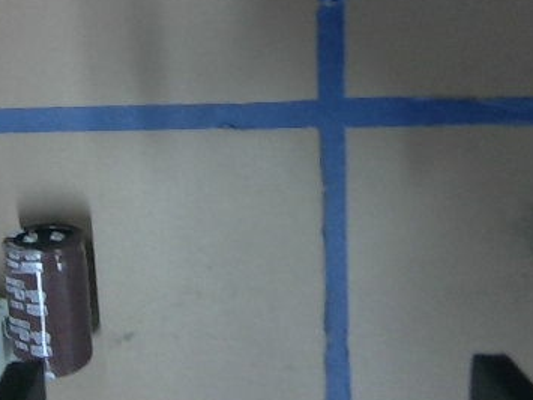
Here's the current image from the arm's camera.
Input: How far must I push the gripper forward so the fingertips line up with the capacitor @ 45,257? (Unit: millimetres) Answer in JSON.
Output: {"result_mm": 106}
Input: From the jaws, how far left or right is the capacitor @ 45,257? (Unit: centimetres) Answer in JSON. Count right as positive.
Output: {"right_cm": -7.1}
